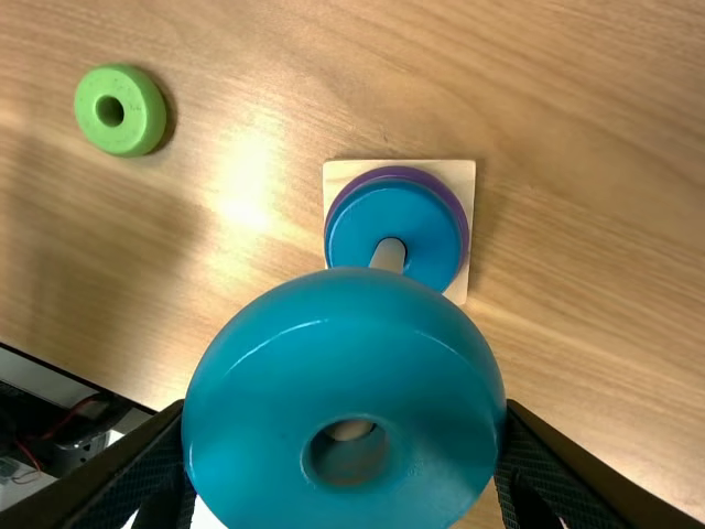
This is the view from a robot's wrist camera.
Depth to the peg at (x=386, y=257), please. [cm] Its depth is about 18.0 centimetres.
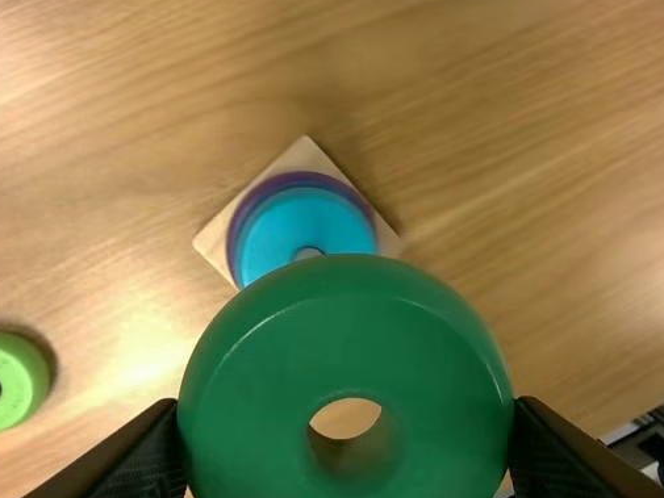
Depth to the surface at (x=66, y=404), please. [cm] Its depth is about 29.2 centimetres.
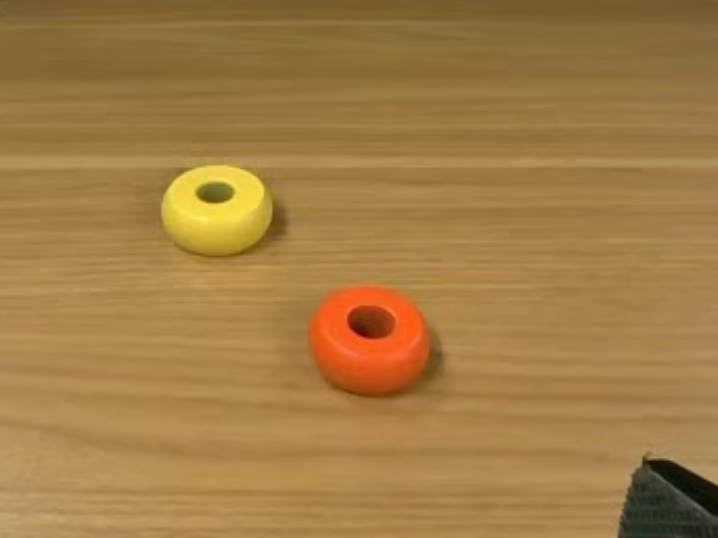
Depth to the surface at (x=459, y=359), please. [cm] Its depth is about 32.0 centimetres.
